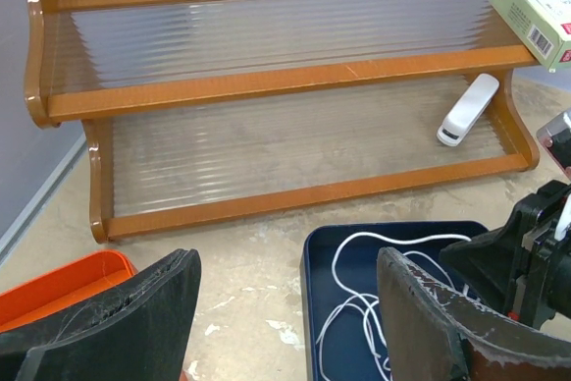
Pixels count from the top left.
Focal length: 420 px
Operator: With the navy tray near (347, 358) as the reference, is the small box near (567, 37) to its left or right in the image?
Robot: Right.
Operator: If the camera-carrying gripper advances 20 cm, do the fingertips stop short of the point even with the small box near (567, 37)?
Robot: Yes.
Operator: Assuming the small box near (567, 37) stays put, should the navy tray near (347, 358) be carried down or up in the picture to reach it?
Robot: Up.
